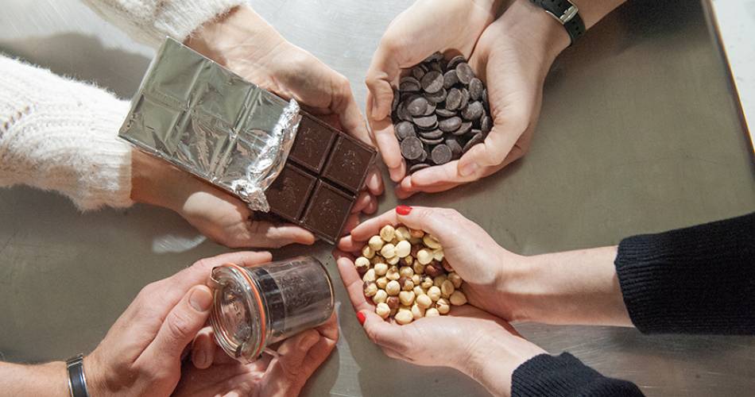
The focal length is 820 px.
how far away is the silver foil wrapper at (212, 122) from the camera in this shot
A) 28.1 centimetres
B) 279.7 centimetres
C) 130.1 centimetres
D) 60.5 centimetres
D) 60.5 centimetres
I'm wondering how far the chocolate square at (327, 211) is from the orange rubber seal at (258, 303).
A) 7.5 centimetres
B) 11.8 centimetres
B) 11.8 centimetres
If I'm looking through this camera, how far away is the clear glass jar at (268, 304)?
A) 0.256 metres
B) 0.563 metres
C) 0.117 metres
B) 0.563 metres
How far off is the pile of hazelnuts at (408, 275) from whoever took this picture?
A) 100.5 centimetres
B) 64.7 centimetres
B) 64.7 centimetres
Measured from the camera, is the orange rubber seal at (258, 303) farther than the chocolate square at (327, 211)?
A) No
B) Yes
A) No
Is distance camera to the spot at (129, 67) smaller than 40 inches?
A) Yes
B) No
A) Yes
